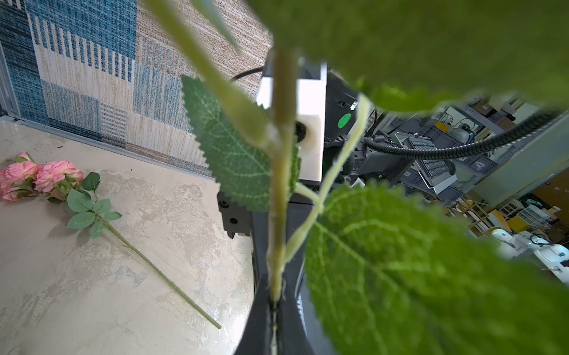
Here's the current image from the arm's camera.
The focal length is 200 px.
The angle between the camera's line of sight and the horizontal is 33°.
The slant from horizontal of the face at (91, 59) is 87°.
